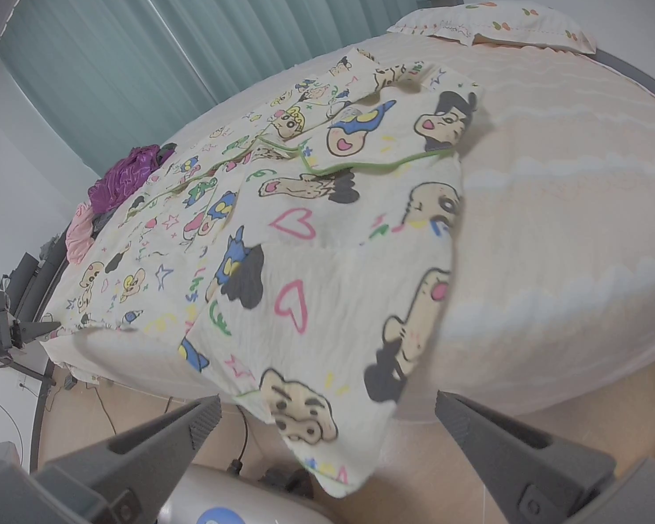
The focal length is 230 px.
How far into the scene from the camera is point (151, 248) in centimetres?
21.0

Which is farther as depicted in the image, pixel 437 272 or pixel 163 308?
pixel 163 308

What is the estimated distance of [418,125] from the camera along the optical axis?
0.137 m

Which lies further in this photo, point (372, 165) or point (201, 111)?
point (201, 111)

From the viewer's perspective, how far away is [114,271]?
0.235 meters

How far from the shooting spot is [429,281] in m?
0.094

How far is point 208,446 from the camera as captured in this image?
45.2 cm

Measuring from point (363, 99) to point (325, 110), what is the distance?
4.6 centimetres

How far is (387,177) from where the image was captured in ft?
0.440

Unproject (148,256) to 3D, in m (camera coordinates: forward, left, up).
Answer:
(0.205, 0.190, 0.010)

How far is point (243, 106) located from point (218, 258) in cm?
68.3

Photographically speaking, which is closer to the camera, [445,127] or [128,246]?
[445,127]

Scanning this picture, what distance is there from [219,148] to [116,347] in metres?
0.329

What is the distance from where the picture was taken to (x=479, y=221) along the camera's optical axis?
0.101 metres

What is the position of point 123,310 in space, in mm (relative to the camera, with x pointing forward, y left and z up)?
(177, 206, -44)

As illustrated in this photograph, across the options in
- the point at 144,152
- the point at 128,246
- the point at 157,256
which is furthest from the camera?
the point at 144,152

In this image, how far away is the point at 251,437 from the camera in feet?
1.457

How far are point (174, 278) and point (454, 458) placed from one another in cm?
52.5

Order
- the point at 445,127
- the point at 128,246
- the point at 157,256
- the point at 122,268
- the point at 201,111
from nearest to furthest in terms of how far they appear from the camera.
the point at 445,127 → the point at 157,256 → the point at 122,268 → the point at 128,246 → the point at 201,111

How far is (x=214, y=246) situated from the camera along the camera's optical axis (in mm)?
160

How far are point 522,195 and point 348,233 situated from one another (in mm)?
98

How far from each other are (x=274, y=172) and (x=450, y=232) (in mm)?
126

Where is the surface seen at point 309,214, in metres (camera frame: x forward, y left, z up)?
(0.124, 0.010, 0.026)
